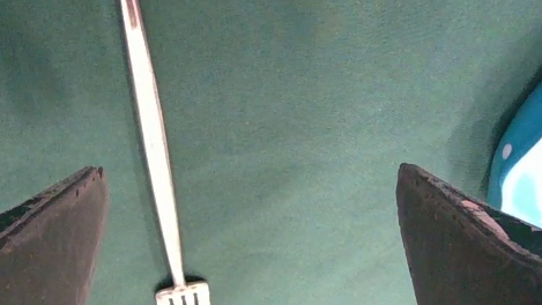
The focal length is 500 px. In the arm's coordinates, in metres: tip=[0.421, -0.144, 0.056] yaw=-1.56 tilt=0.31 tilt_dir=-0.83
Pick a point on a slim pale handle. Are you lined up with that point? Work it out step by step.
Slim pale handle: at (141, 64)
Going straight down, the gripper lands at: (225, 99)
Gap right in the picture ≈ -0.027 m
Gap up in the picture ≈ 0.022 m
Picture right, in the arm's axes = (cos(yaw), sin(yaw)) = (cos(-1.56), sin(-1.56)) = (0.011, -1.000)
Picture up, in the arm's axes = (-sin(yaw), cos(yaw)) = (1.000, 0.011)
Move = gap right · picture right + gap up · picture up = -0.027 · (0.011, -1.000) + 0.022 · (1.000, 0.011) = (0.022, 0.027) m
New position = tip + move = (0.421, -0.144) + (0.022, 0.027) = (0.443, -0.117) m
Distance to move = √(0.022² + 0.027²) = 0.035 m
Lined up (within 0.02 m)? 0.035 ≥ 0.02, so no
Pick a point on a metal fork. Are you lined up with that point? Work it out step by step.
Metal fork: at (182, 299)
Going straight down, the gripper lands at: (225, 99)
Gap right in the picture ≈ -0.026 m
Gap up in the picture ≈ -0.125 m
Picture right, in the arm's axes = (cos(yaw), sin(yaw)) = (cos(-1.56), sin(-1.56)) = (0.011, -1.000)
Picture up, in the arm's axes = (-sin(yaw), cos(yaw)) = (1.000, 0.011)
Move = gap right · picture right + gap up · picture up = -0.026 · (0.011, -1.000) + (-0.125) · (1.000, 0.011) = (-0.125, 0.025) m
New position = tip + move = (0.421, -0.144) + (-0.125, 0.025) = (0.296, -0.119) m
Distance to move = √((-0.125)² + 0.025²) = 0.127 m
Lined up (within 0.02 m)? 0.127 ≥ 0.02, so no
